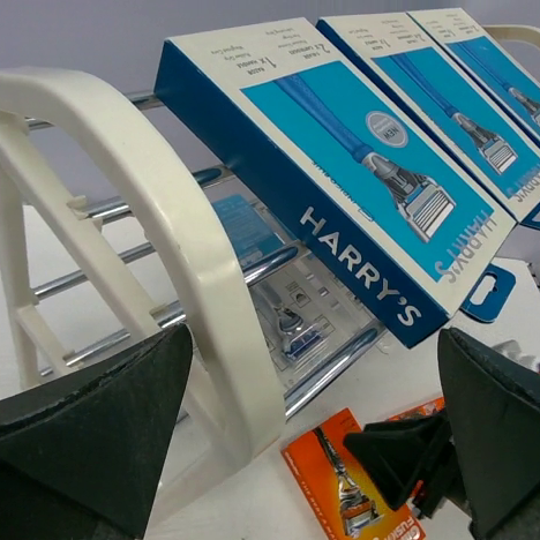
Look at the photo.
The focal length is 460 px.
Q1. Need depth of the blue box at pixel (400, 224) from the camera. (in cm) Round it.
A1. 22cm

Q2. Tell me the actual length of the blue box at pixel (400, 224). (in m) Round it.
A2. 0.19m

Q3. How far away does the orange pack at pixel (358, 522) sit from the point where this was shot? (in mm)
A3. 509mm

